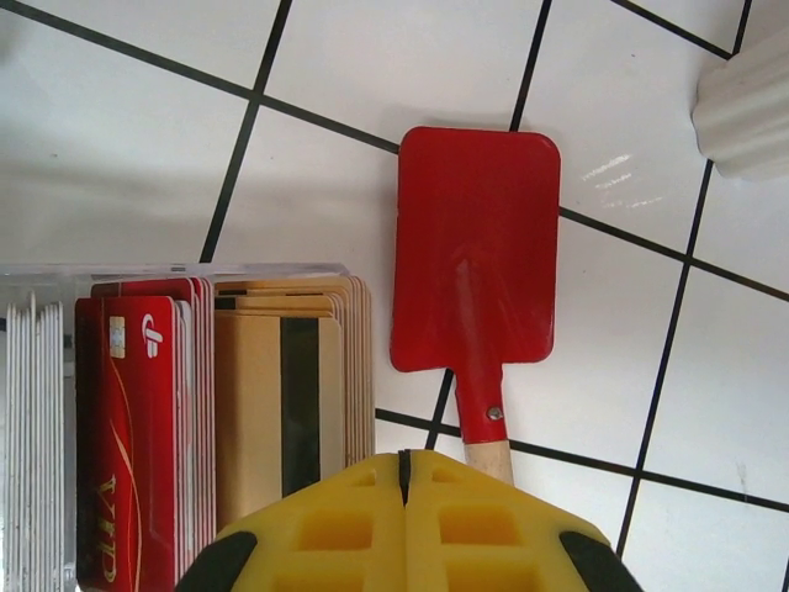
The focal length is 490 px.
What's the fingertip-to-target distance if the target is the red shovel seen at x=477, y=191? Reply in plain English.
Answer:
The red shovel seen at x=477, y=191 is located 12.0 cm from the end effector's fingertips.
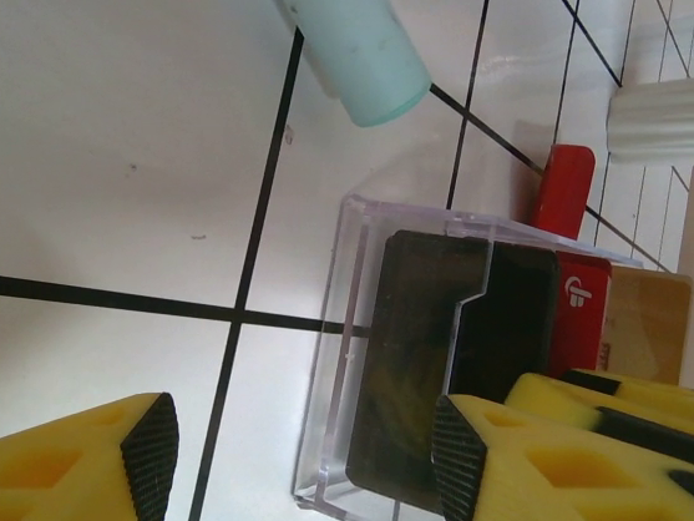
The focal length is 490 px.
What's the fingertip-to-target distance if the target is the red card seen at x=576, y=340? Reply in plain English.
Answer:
The red card seen at x=576, y=340 is located 12.5 cm from the end effector's fingertips.
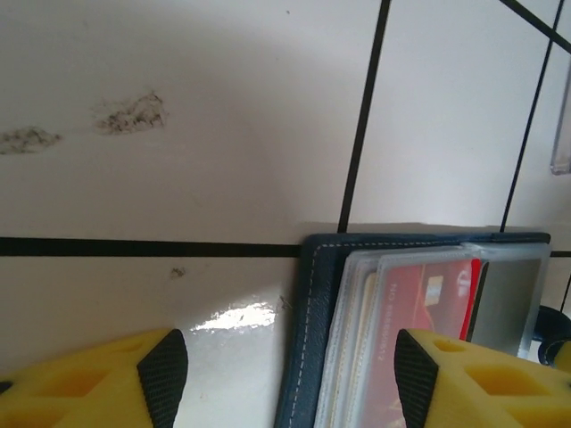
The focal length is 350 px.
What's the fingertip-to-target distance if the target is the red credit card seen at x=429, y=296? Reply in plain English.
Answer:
The red credit card seen at x=429, y=296 is located 6.0 cm from the end effector's fingertips.
